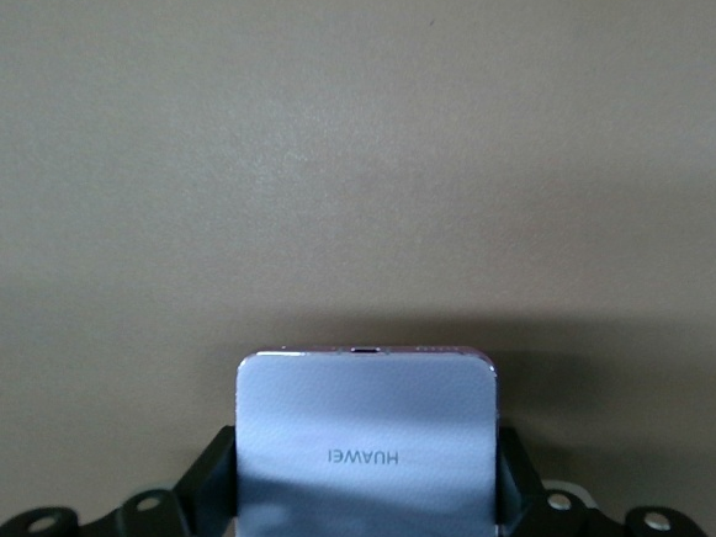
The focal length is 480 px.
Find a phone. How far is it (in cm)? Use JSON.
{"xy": [365, 445], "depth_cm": 12.9}
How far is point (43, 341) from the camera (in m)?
0.167
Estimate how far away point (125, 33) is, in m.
0.165
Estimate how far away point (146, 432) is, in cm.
16.8
